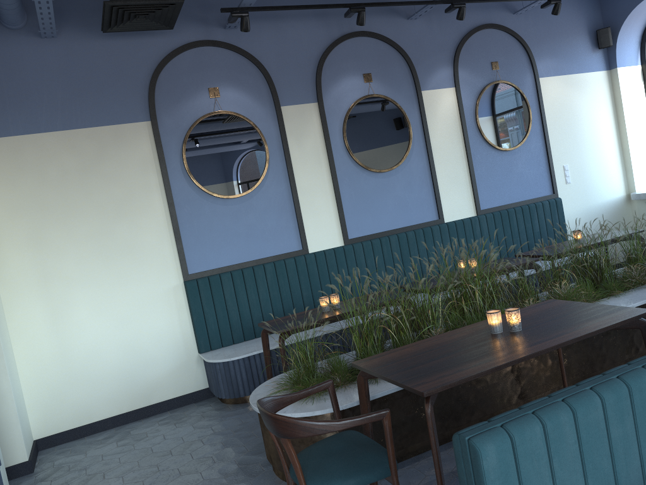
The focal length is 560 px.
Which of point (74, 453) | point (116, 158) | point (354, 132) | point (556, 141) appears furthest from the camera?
point (556, 141)

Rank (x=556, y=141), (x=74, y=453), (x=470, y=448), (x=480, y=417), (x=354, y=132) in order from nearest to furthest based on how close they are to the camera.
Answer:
(x=470, y=448), (x=480, y=417), (x=74, y=453), (x=354, y=132), (x=556, y=141)

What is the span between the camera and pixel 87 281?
16.3ft

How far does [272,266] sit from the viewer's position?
18.3 ft

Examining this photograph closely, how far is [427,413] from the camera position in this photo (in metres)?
2.38

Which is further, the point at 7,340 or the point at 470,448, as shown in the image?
the point at 7,340

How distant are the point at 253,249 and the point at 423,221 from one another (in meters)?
2.02

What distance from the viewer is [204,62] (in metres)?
5.42

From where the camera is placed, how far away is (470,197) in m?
6.63

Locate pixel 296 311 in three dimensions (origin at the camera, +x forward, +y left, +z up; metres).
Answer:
(5.67, 0.27, -0.70)

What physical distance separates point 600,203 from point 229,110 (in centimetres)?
508

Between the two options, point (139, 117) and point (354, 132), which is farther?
point (354, 132)

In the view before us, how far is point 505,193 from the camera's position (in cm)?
683

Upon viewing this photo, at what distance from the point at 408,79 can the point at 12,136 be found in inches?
159

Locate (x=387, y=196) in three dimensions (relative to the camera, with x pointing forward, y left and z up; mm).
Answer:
(6185, -708, 506)

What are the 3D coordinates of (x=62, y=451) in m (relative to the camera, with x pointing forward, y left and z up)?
(4.67, 2.18, -1.75)

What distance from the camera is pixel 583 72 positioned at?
7.38 m

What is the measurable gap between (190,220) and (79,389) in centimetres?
179

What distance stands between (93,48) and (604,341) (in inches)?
192

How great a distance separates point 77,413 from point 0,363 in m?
0.93

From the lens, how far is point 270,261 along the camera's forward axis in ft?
18.4

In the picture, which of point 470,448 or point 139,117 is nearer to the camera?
point 470,448

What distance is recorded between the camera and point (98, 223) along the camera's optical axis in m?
5.02
